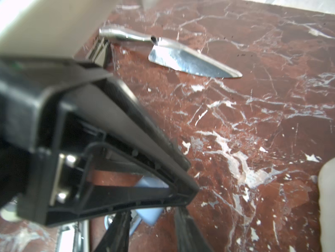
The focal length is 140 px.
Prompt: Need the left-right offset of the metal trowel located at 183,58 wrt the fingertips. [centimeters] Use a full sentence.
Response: I need to move sideways to line up with the metal trowel located at 183,58, and the move is 6.0 cm to the right.

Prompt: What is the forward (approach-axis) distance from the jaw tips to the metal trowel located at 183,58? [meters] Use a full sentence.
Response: The approach depth from the fingertips to the metal trowel located at 183,58 is about 0.211 m.

